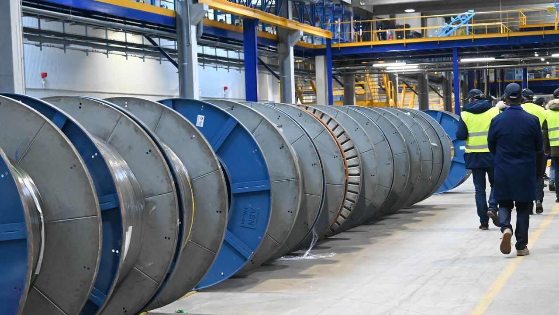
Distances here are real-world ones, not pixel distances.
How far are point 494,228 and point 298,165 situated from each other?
3820 millimetres

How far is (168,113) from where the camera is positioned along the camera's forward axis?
5.68m

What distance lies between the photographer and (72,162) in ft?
12.9

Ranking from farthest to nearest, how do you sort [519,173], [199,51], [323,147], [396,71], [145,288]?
[396,71] → [199,51] → [323,147] → [519,173] → [145,288]

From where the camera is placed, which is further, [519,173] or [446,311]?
[519,173]

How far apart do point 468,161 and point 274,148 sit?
321 centimetres

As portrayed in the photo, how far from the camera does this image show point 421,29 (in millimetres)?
40062

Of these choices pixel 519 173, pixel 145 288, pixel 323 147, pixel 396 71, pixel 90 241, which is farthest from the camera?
pixel 396 71

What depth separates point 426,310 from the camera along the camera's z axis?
5.36 meters

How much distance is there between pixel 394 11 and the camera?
34875 millimetres

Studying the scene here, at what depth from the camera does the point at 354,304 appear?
567 cm

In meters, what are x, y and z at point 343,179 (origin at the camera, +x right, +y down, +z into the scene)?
(0.75, 0.25, 8.17)

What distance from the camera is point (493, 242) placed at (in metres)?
8.40

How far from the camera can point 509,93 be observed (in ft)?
23.8

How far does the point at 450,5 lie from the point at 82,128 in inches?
1259

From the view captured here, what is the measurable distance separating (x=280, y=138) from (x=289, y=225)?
859 millimetres

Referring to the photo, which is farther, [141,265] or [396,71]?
[396,71]

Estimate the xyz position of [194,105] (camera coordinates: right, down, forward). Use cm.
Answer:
(-78, -48, 642)

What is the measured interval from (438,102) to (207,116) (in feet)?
156

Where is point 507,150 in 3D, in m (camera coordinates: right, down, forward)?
(2.31, -0.07, 7.07)

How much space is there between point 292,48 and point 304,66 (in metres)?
6.74

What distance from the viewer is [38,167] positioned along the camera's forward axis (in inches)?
157

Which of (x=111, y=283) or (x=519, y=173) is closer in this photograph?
(x=111, y=283)
